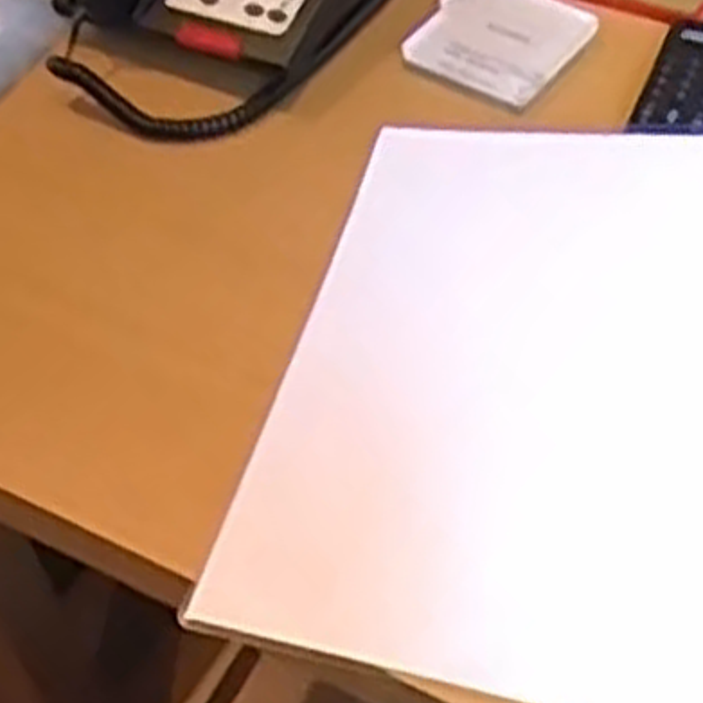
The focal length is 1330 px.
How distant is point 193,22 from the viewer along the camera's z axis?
76.6cm

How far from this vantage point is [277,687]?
43.23 inches

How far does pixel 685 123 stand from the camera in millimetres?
677

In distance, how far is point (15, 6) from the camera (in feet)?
2.788

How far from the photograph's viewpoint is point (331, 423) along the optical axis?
61.7cm

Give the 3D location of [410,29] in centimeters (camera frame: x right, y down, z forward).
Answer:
(3.4, -18.4, 76.0)

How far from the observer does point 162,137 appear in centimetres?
73.2

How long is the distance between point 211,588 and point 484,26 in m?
0.368

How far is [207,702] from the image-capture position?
1.069 m

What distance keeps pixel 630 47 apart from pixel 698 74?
48 mm

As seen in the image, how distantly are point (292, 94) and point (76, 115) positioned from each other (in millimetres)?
121

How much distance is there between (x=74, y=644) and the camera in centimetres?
114.1

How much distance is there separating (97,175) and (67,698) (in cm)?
60.0

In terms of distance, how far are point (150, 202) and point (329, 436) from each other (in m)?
0.181

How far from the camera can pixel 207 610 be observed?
55.4 centimetres

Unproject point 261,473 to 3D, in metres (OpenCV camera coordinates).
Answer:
(-0.040, 0.055, 0.593)

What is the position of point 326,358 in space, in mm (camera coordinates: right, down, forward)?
(-12, 3, 636)

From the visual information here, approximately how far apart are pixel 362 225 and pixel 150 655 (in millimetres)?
619
